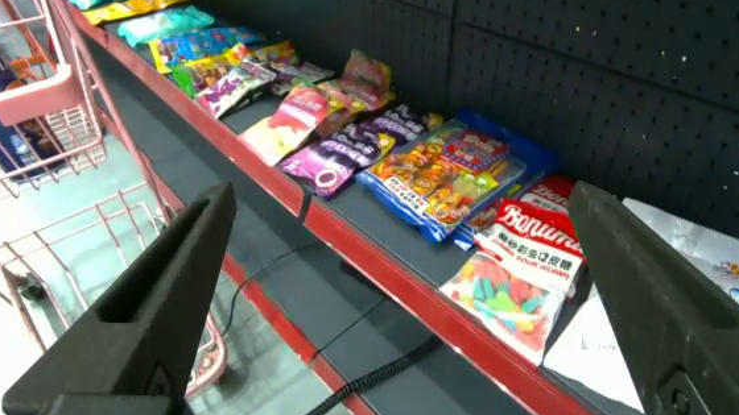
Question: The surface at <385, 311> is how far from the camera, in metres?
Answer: 0.939 metres

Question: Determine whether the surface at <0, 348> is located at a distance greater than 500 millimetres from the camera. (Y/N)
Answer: Y

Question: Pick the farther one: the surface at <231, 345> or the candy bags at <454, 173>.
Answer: the surface at <231, 345>

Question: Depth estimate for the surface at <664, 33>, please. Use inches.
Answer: 18.5 inches

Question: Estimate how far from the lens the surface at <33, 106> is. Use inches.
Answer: 16.8 inches

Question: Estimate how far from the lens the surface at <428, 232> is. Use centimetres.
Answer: 53.0 centimetres

